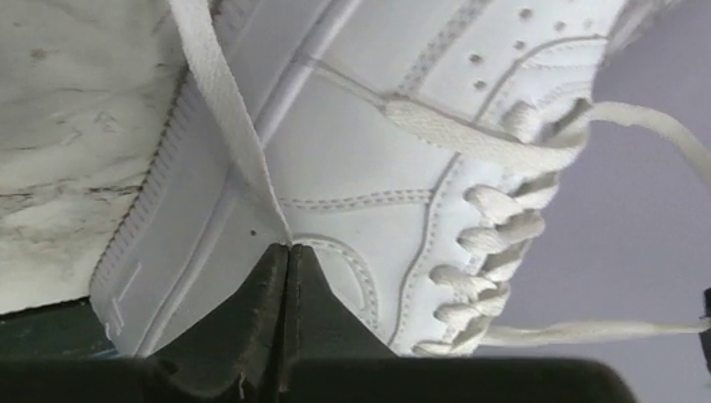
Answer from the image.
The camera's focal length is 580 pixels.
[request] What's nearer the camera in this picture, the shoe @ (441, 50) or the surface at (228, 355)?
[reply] The surface at (228, 355).
